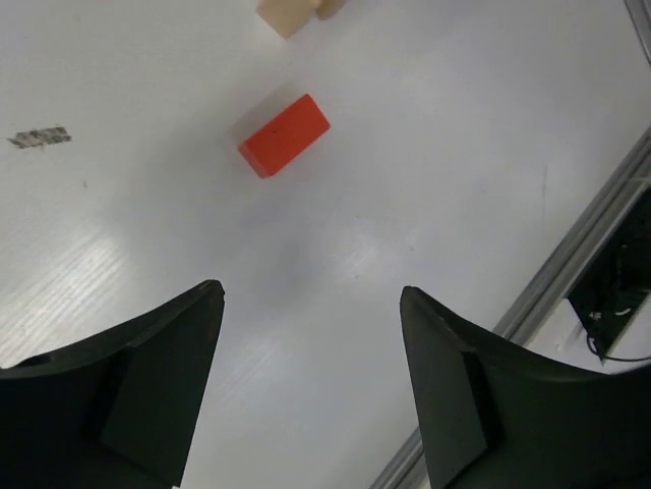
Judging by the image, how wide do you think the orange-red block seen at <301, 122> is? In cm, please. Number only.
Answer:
2.9
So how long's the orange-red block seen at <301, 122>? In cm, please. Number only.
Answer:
6.3
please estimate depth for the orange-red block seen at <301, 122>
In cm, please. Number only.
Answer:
28.4
